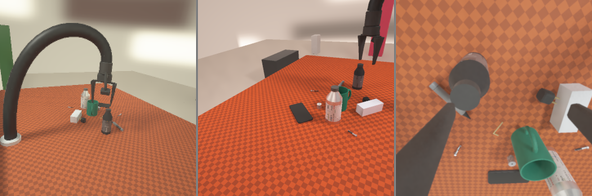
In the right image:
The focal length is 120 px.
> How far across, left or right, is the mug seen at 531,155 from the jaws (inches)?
Best guess: 2.9 inches right.
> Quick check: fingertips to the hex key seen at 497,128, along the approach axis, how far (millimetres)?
I'd say 162 millimetres.
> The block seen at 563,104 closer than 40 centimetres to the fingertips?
yep
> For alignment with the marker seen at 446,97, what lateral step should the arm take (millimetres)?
108 millimetres left, roughly.
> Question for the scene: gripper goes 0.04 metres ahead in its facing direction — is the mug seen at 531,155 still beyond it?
yep
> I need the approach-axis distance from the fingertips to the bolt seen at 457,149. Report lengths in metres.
0.155 metres forward.
